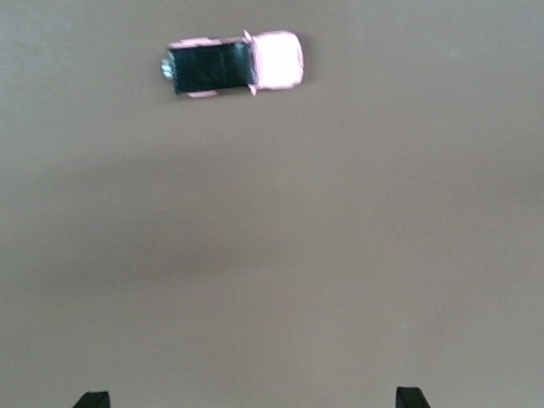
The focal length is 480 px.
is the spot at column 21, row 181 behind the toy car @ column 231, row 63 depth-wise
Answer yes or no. yes
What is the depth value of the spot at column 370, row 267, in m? 0.556 meters
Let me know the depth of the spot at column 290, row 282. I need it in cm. 56.6 centimeters
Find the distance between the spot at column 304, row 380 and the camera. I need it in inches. 24.0 inches
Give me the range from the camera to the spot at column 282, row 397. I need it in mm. 621 millimeters
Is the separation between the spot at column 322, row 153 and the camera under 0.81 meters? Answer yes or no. yes
